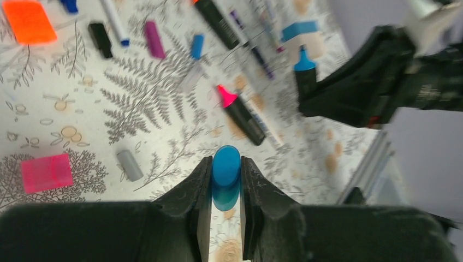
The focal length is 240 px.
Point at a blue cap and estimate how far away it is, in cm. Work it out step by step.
Pixel: (198, 39)
Edges: (195, 59), (199, 34)
Size in pixels = √((199 - 195)² + (59 - 34)²) = 25 px
Physical size ≈ 3.2 cm
Depth = focal length · physical size / size in pixels = 240 · 3.2 / 25 = 30.7 cm
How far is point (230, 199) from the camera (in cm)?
12.7
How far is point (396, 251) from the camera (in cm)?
2.9
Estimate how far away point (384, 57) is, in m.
0.222
